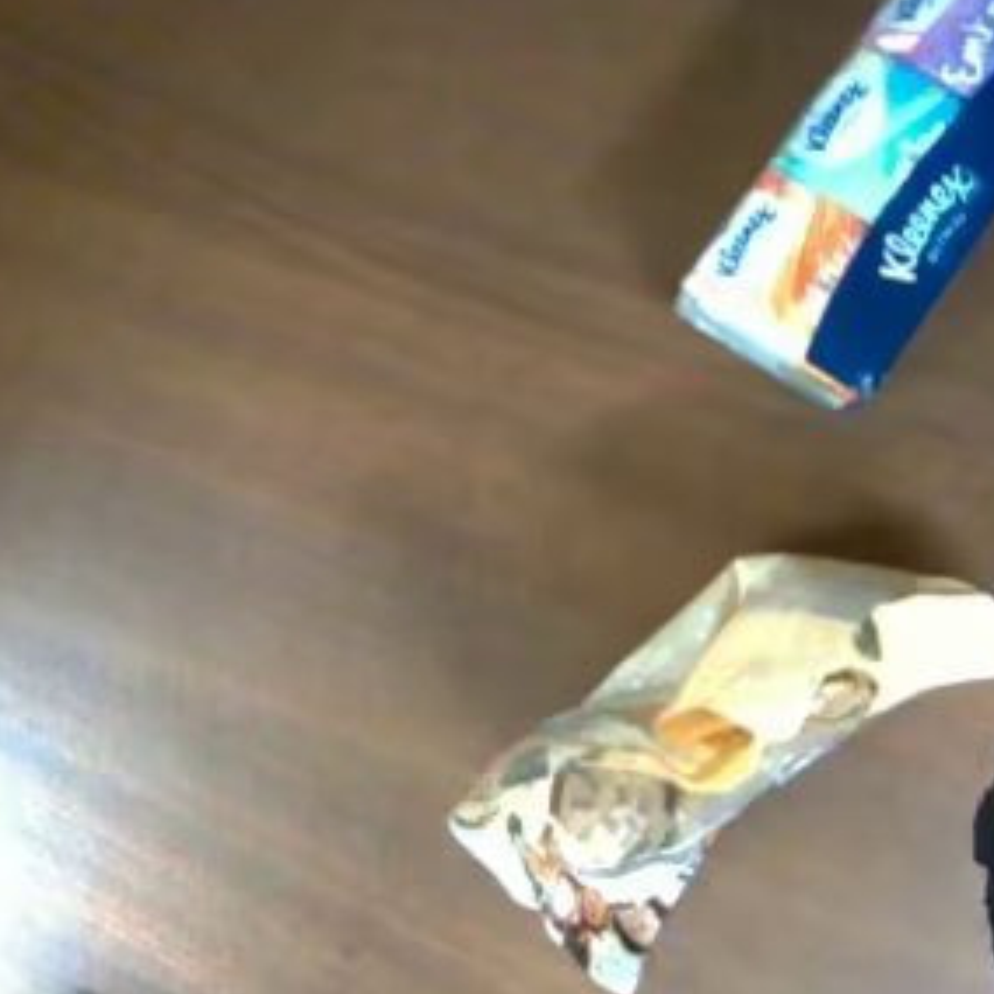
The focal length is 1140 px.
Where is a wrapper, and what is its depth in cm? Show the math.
Pixel: (813, 638)
Edge pixels: (523, 904), (934, 578)
Size in pixels = √((934 - 523)² + (904 - 578)²) = 525 px
Actual size ≈ 17.2 cm
Depth = focal length × actual size / size in pixels = 1140 × 17.2 / 525 = 37.3 cm
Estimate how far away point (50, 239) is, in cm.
49.9
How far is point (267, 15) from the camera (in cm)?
49.5
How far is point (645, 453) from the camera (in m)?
0.444
